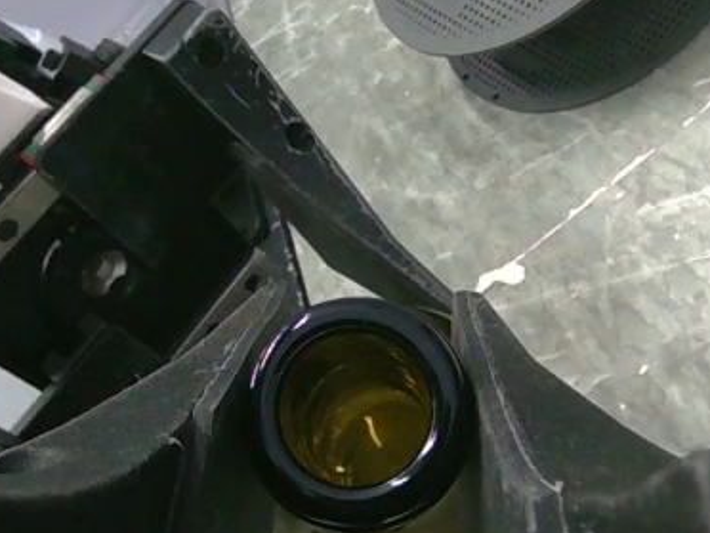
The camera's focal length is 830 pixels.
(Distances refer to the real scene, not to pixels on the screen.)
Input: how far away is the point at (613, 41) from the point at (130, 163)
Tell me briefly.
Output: Roughly 269 mm.
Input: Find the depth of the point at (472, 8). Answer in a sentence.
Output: It's about 384 mm away.
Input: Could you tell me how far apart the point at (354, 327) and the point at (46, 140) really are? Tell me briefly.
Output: Best guess: 127 mm.
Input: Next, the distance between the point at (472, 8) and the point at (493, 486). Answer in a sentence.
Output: I'd say 332 mm.
